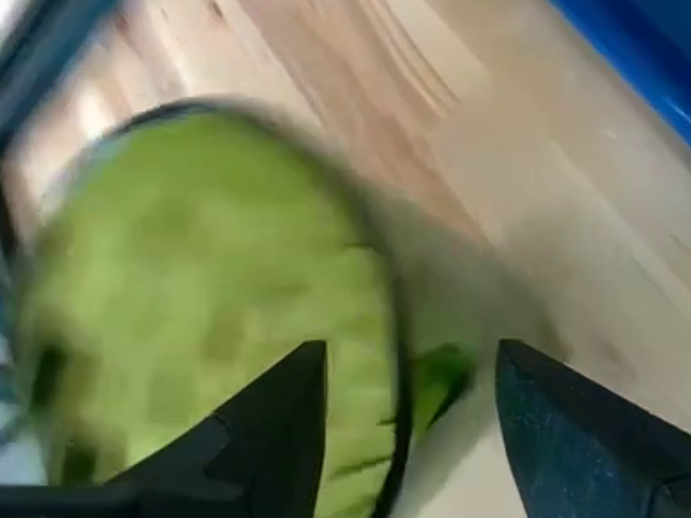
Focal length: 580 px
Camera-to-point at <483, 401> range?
About 22.8 centimeters.

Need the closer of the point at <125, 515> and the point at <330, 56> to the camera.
The point at <125, 515>.

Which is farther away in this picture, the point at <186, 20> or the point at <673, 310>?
The point at <186, 20>.

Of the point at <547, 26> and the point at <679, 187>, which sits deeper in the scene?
The point at <547, 26>.

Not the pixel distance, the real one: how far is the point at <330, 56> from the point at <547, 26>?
About 11.2 centimeters.

